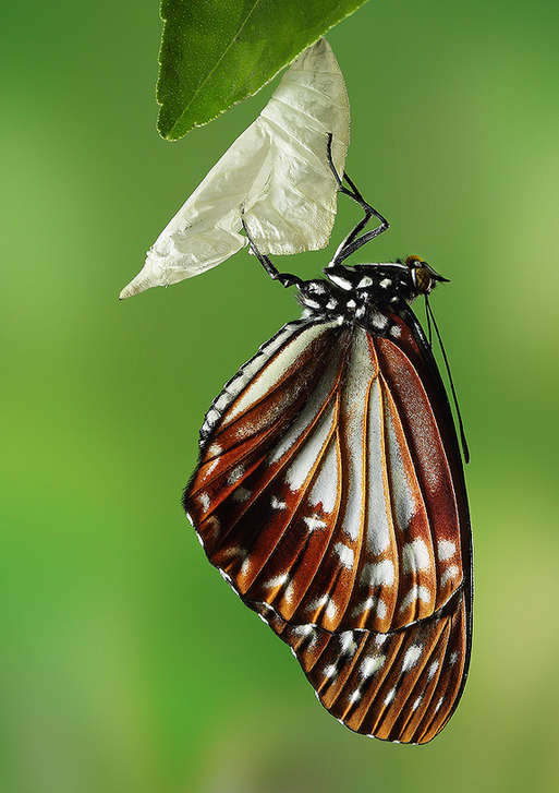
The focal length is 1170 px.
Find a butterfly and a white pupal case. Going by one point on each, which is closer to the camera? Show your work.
Butterfly: pixel (349, 494), depth ~ 12.7 cm
White pupal case: pixel (264, 180), depth ~ 10.2 cm
Compare the depths: 10.2 < 12.7
Closer: white pupal case
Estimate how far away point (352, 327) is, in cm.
12.7
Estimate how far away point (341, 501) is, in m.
0.13
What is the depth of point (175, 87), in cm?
7.7
